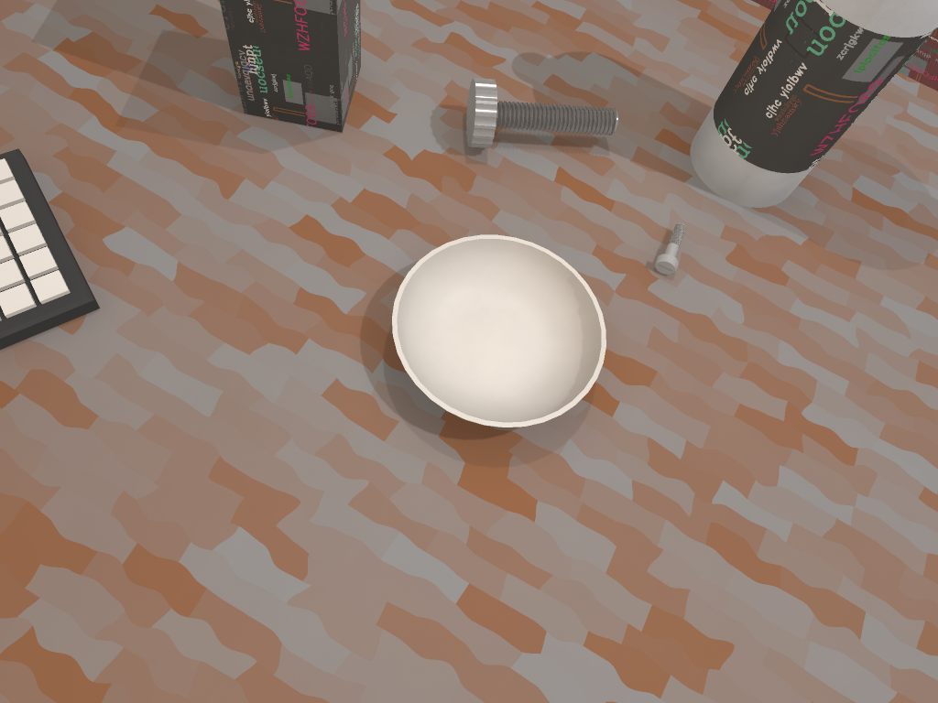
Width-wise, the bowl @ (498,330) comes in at 131 mm.
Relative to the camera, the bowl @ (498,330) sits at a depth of 433 mm.
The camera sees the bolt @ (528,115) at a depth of 485 mm.
